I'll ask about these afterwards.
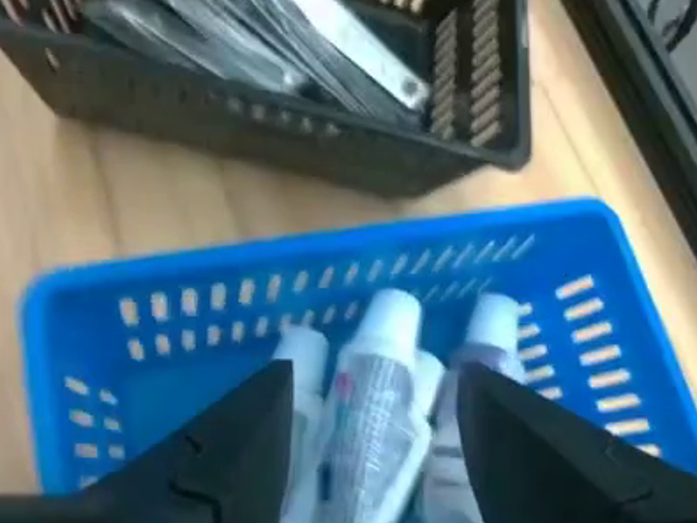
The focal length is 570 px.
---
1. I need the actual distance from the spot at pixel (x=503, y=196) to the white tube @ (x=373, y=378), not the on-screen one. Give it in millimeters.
109 mm.
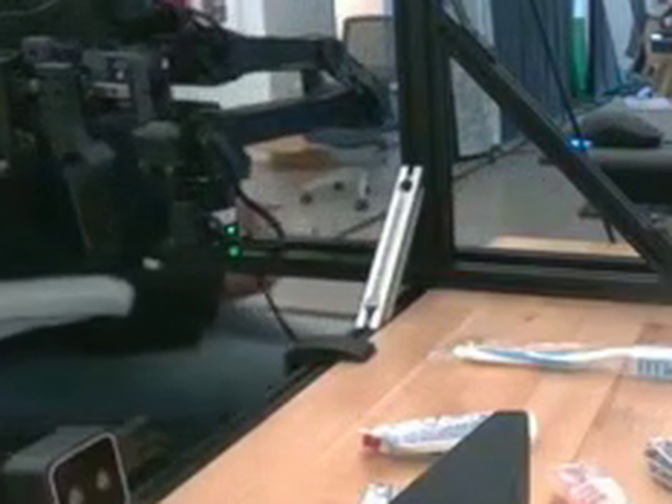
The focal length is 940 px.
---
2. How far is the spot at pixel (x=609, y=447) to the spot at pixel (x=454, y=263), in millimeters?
335 mm.
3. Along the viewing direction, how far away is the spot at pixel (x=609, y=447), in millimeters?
508 mm.
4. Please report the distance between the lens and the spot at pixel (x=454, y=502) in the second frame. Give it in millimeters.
78 mm.
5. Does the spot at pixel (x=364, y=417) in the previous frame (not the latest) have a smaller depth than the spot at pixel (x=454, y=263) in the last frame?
Yep.
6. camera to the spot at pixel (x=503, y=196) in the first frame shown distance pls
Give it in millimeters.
225 mm.
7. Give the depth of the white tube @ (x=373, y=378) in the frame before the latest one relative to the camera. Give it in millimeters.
147 mm.
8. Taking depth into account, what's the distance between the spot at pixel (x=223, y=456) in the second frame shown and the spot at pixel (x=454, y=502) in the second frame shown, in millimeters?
484 mm.
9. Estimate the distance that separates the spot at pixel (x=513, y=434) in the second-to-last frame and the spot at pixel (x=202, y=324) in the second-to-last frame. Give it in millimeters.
88 mm.
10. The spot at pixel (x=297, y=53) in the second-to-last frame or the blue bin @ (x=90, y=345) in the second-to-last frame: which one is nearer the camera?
The blue bin @ (x=90, y=345) in the second-to-last frame.
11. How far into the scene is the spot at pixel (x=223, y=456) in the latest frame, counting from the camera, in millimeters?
547 mm.
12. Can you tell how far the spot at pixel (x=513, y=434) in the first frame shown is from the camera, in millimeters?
82 mm.
